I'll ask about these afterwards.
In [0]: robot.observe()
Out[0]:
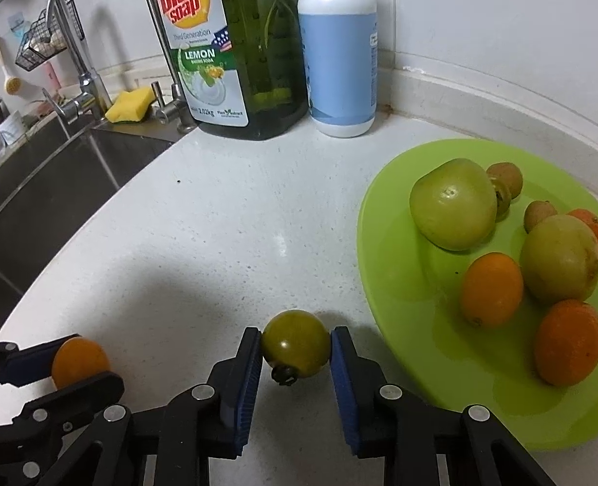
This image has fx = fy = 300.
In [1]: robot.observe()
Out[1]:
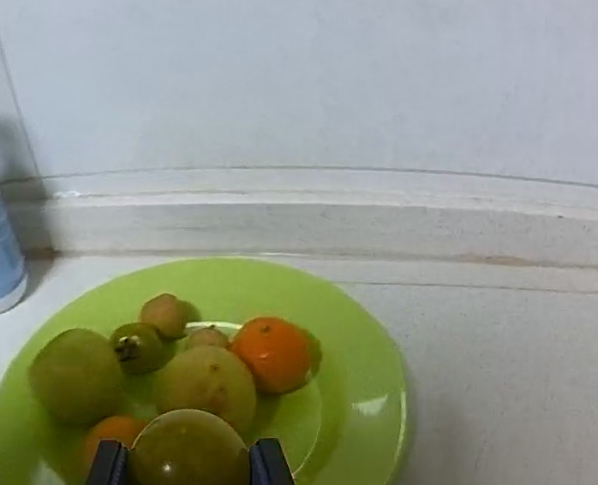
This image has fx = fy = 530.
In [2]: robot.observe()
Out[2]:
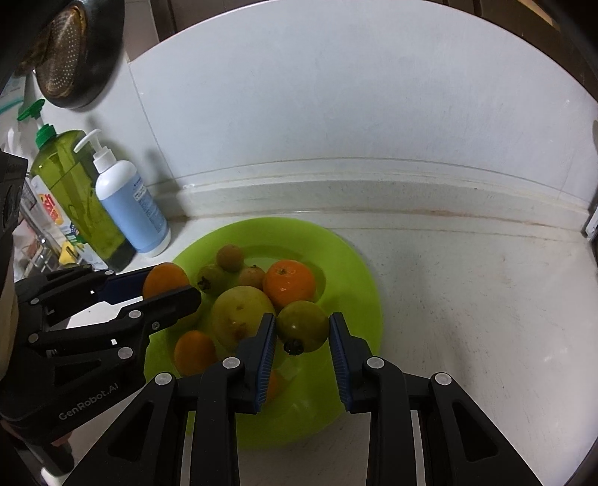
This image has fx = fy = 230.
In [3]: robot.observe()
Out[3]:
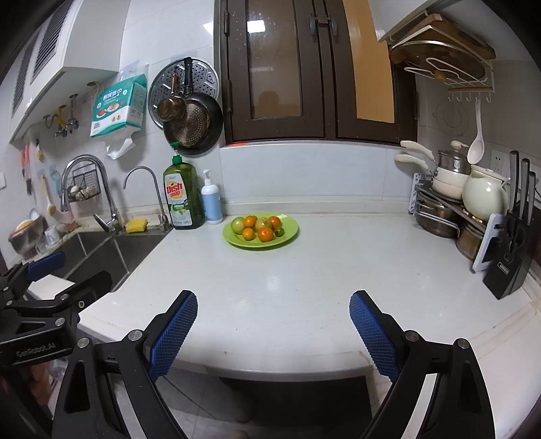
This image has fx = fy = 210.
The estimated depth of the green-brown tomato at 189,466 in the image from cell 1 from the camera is 4.0 in.
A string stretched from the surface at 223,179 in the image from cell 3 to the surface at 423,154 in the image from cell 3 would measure 29.3 in.
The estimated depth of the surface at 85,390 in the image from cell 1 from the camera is 9.2 in.
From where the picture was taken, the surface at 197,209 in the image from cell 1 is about 14.5 in away.
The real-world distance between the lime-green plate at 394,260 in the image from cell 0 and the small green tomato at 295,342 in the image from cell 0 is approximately 2.6 in.
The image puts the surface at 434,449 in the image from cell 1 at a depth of 9.9 in.
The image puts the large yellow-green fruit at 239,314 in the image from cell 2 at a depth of 5.5 in.
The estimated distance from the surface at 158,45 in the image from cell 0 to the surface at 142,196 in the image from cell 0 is 13.3 in.
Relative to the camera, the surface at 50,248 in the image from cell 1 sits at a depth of 15.3 in.
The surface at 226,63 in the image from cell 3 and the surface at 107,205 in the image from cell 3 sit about 33.1 in from each other.
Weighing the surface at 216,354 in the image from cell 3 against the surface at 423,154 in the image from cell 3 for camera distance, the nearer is the surface at 216,354 in the image from cell 3.
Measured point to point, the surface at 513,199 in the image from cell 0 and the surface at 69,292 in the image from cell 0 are 13.2 in apart.
